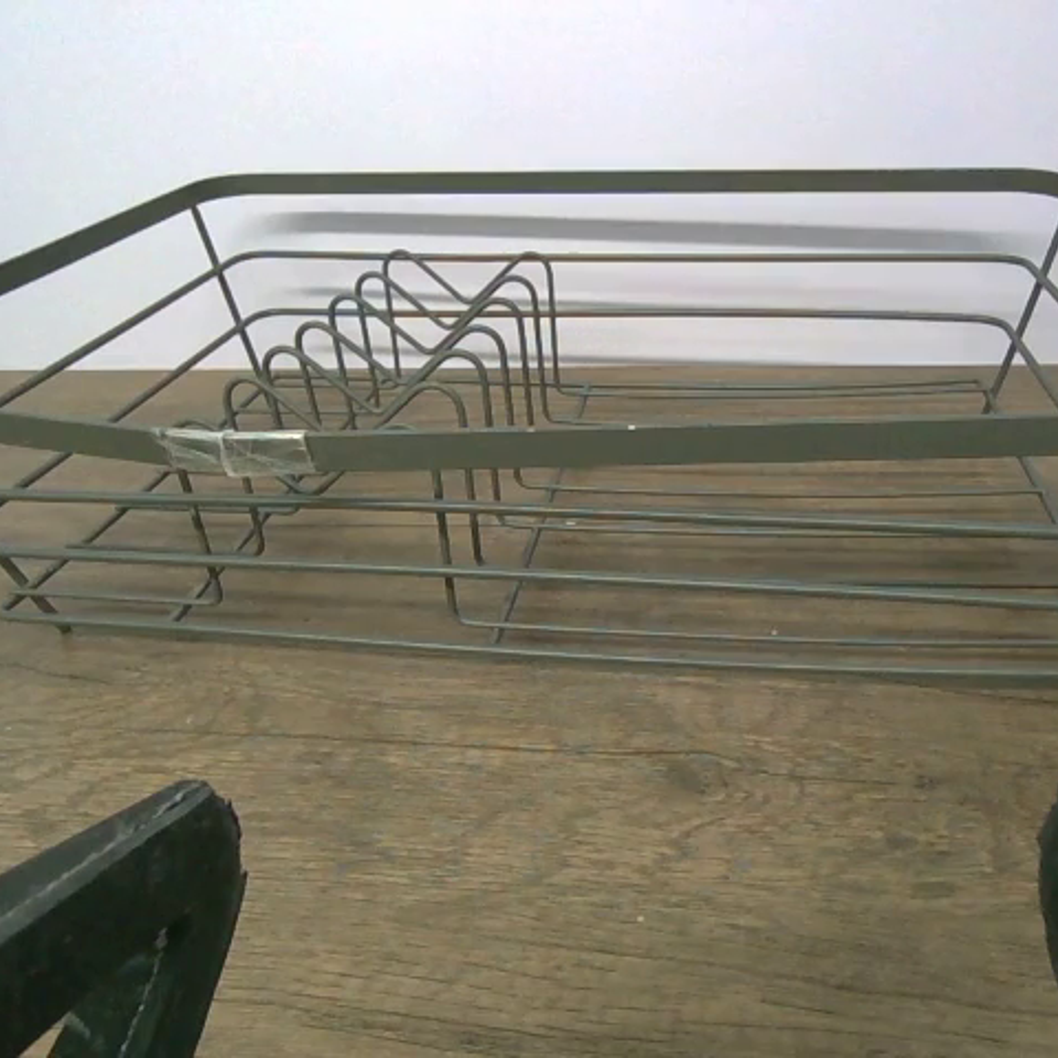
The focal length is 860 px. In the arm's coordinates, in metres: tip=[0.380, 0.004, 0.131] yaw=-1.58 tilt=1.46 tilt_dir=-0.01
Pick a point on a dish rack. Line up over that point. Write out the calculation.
Dish rack: pixel (651, 441)
Where the gripper would land: below the image
Offset right in the image ~ 0.003 m
Offset up in the image ~ 0.112 m
Image right, in the arm's axes = (cos(yaw), sin(yaw)) = (cos(-1.58), sin(-1.58)) = (-0.009, -1.000)
Image up, in the arm's axes = (-sin(yaw), cos(yaw)) = (1.000, -0.009)
Move = offset right * image right + offset up * image up = 0.003 * (-0.009, -1.000) + 0.112 * (1.000, -0.009) = (0.112, -0.004) m
Target = tip + move = (0.380, 0.004) + (0.112, -0.004) = (0.492, 0.000) m
Distance to move = sqrt(0.112**2 + (-0.004)**2) = 0.112 m
Lined up before the move (within 0.02 m)? 0.112 >= 0.02, so no
